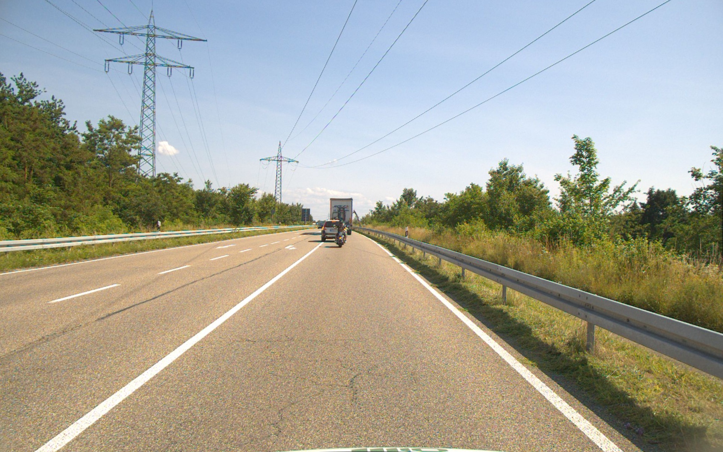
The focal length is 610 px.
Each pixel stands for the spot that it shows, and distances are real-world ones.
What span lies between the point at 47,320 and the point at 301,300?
4.31 metres

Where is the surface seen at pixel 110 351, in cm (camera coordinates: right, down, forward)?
(-294, 141, 694)

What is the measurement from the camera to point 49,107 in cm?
4623

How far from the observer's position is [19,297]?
11408 millimetres

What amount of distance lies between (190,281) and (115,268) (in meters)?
5.19

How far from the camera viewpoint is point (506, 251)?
24.2 meters

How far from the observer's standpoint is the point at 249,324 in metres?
8.70

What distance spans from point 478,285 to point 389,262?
28.2ft

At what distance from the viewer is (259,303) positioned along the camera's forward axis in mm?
10871

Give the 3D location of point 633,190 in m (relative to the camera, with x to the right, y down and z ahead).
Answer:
(16.85, -1.91, 38.57)

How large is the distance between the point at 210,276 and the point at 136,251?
1252 cm

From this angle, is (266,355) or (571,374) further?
(266,355)

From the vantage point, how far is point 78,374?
5.90 metres

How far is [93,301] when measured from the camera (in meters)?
10.9

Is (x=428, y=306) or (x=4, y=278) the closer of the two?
(x=428, y=306)

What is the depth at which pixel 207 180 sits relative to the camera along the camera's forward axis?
227ft

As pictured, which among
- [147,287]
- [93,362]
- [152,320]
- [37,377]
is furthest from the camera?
[147,287]

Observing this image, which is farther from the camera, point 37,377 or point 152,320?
point 152,320

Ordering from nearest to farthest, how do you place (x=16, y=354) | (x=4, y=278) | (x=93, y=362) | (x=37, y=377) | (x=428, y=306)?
(x=37, y=377) < (x=93, y=362) < (x=16, y=354) < (x=428, y=306) < (x=4, y=278)

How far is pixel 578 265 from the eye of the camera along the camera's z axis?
55.9ft

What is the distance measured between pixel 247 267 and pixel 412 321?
10708mm

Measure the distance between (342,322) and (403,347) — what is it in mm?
1966

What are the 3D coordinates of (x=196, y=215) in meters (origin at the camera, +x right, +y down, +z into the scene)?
(-16.89, -0.65, 59.93)
